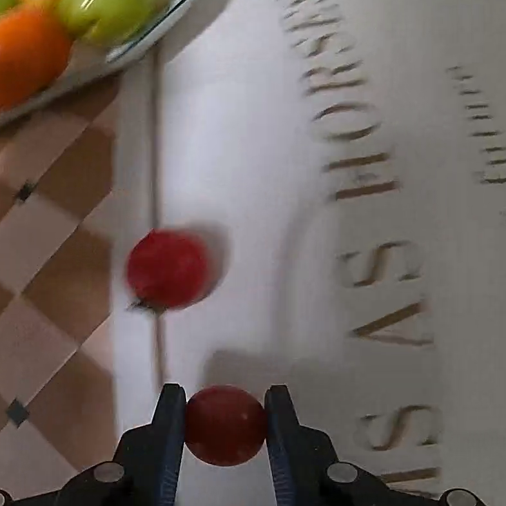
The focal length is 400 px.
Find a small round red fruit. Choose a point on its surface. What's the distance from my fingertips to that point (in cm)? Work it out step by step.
Where the fingertips would meet: at (226, 404), depth ~ 12.9 cm
Small round red fruit: at (226, 426), depth ~ 11.5 cm
Forward = object depth - fingertip depth = 11.5 - 12.9 = -1.4 cm
Right of the fingertips ~ 0.0 cm
Down from the fingertips ~ 0.3 cm
Total distance = sqrt(forward**2 + right**2 + down**2) = sqrt((-1.4)**2 + 0.0**2 + 0.3**2) = 1.4 cm
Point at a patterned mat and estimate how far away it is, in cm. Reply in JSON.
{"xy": [356, 309], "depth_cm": 13.9}
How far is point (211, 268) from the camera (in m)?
0.16
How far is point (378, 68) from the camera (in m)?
0.15
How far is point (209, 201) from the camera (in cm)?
16.6
